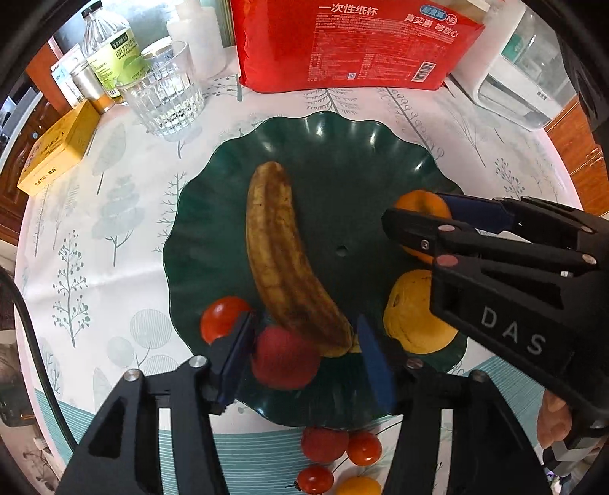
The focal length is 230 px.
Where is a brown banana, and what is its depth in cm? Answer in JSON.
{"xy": [282, 259], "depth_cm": 12.9}
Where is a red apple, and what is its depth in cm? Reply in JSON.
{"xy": [286, 360], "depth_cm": 11.9}
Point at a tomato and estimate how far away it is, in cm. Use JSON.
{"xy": [221, 318], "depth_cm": 12.7}
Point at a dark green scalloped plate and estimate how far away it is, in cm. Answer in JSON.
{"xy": [327, 152], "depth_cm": 18.2}
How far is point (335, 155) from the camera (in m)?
0.182
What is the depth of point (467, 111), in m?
0.232
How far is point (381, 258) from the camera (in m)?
0.167
